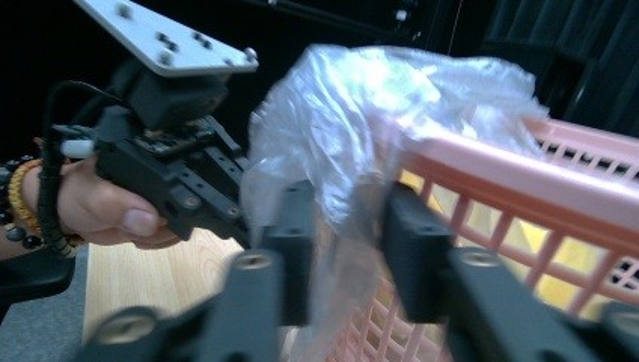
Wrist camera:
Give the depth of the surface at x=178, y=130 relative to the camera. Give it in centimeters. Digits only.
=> 19.6
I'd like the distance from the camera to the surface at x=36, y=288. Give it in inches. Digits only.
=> 12.5
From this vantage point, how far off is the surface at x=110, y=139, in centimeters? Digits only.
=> 17.5
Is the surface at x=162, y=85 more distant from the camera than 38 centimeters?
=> no
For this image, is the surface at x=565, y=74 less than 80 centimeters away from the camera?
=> no
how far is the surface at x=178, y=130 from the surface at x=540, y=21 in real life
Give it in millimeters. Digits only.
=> 2354
